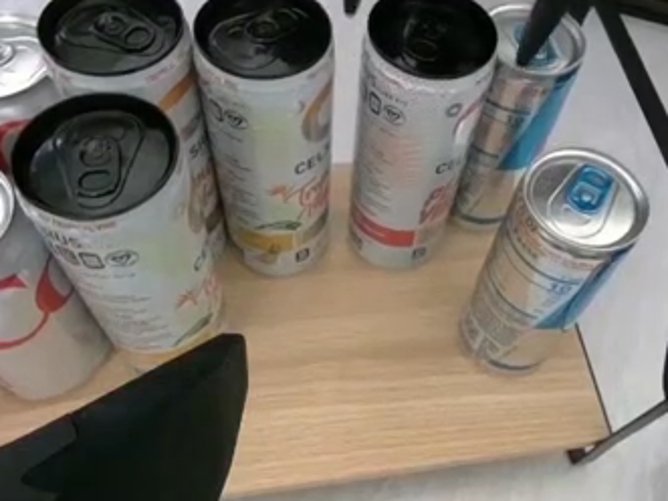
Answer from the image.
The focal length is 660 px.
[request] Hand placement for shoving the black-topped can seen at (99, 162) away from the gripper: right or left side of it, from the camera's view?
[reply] right
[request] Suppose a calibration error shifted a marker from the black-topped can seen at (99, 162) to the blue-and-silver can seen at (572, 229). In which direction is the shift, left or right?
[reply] right
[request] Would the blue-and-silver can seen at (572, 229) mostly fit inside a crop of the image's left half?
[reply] no
